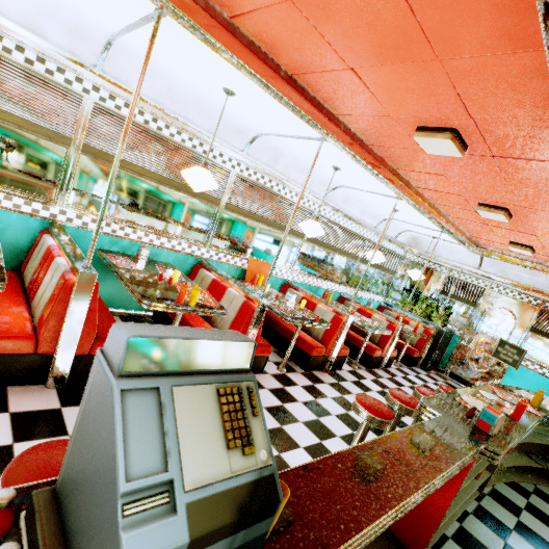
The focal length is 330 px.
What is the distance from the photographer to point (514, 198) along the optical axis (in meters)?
3.68

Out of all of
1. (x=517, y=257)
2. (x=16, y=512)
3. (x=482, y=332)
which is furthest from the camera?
(x=482, y=332)

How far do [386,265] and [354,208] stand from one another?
2525 mm

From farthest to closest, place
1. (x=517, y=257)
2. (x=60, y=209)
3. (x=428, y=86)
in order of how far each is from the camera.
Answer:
(x=517, y=257)
(x=60, y=209)
(x=428, y=86)

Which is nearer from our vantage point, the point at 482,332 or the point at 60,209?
the point at 60,209

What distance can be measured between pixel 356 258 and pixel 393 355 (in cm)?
234

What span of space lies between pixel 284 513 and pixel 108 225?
4.09 metres

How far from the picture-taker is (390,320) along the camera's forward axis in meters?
7.02

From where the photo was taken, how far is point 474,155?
3.03 metres

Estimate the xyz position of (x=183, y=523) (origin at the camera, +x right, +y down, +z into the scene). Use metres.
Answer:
(-0.16, 0.44, 0.57)

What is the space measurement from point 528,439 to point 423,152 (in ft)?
12.7

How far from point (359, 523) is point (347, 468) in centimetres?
28

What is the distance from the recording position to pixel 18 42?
3.21 metres

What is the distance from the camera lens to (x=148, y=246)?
4.67 m

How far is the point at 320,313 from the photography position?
5.77m

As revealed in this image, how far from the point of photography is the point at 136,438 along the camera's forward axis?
1.97 ft

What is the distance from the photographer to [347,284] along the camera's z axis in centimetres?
805

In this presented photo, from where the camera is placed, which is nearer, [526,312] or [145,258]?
[145,258]

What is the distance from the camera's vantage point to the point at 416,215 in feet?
20.2

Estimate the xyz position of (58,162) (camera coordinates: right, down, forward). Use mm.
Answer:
(-2385, -1227, 3758)

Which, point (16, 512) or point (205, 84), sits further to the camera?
point (205, 84)

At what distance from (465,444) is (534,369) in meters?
7.33

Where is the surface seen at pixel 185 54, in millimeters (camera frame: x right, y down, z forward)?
(-805, -1987, 3120)
